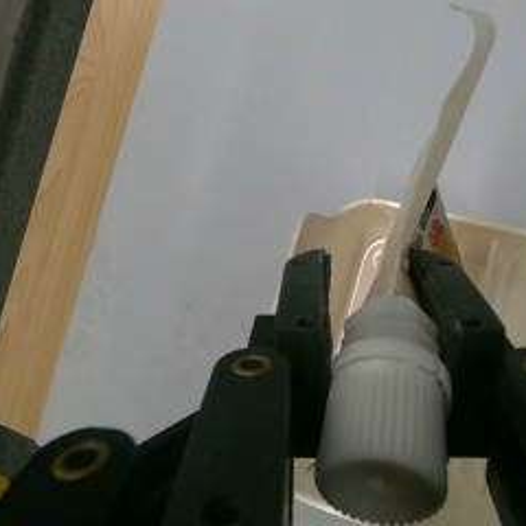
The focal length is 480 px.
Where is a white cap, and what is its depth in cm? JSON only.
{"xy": [380, 470], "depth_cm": 6.9}
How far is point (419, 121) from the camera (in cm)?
30.1
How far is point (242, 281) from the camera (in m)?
0.324
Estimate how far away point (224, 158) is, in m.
0.336
